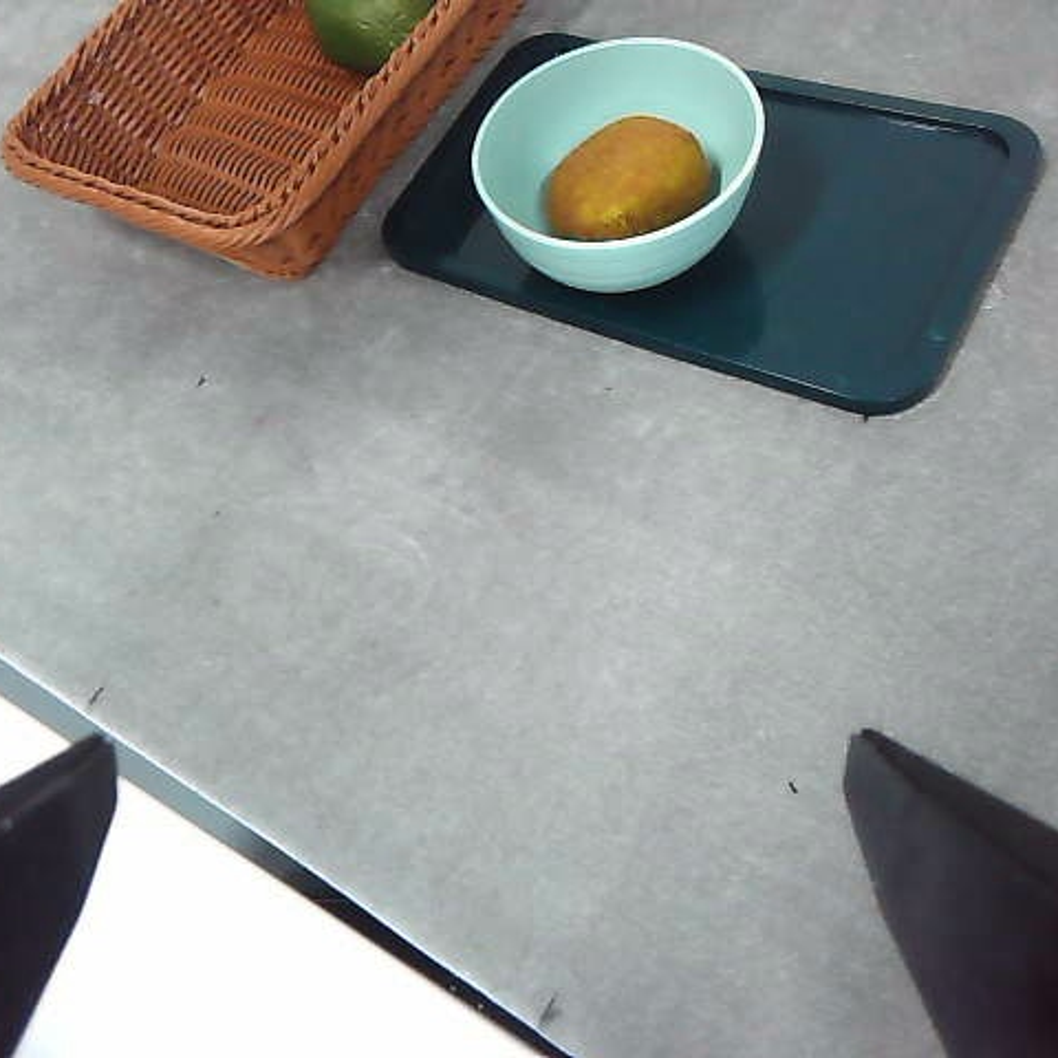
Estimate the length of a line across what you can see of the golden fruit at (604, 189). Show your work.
True span: about 6.9 cm
Edges: (547, 215), (702, 146)
Apparent span = sqrt((702 - 547)^2 + (215 - 146)^2) = 170 px
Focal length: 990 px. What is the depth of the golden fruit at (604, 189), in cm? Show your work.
Distance from the camera = focal length * true span / apparent span = 990 * 6.9 / 170 = 40.2 cm
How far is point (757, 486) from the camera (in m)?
0.39
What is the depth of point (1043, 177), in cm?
42.9
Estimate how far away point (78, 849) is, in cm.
11.3
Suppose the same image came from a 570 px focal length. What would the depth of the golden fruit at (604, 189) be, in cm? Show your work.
Distance from the camera = focal length * true span / apparent span = 570 * 6.9 / 170 = 23.1 cm
